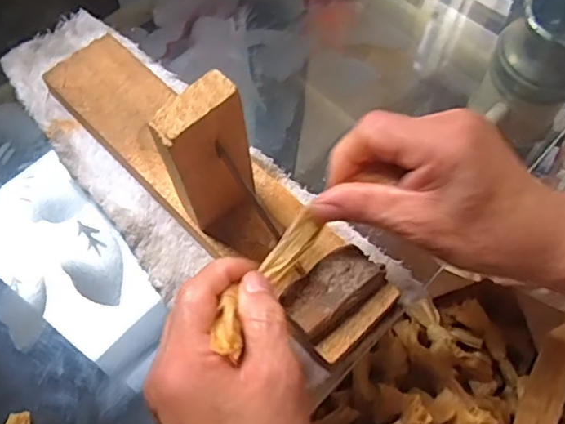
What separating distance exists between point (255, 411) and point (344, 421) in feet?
0.571

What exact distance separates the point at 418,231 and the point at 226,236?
0.114 meters

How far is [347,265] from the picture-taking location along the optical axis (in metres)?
0.327

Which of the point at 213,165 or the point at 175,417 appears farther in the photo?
the point at 213,165

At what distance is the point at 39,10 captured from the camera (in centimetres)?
46.1

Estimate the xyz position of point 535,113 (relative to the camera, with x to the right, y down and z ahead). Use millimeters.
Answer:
(226, -89, 535)

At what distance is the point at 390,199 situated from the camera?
0.972 ft

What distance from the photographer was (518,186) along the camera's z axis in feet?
0.914

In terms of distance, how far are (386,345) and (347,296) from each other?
0.387 feet

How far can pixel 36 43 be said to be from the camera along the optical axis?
440 millimetres

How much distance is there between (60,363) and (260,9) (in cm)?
30.1

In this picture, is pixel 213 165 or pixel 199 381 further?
pixel 213 165

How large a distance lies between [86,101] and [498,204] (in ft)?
0.886

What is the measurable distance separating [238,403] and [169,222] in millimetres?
155

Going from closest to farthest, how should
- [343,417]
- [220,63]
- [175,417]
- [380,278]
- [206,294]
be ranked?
[175,417]
[206,294]
[380,278]
[343,417]
[220,63]

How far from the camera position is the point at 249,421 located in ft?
0.795

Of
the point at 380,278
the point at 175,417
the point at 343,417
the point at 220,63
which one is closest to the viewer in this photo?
the point at 175,417

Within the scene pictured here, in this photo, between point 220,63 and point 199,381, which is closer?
point 199,381

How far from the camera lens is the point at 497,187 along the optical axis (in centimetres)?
27.4

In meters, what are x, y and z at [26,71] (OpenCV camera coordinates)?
(-0.189, -0.104, 0.422)

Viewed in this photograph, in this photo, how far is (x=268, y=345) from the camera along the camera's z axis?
259 millimetres

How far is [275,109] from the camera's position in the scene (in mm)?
437

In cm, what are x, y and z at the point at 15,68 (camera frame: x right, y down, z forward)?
(-19.7, -10.6, 42.2)
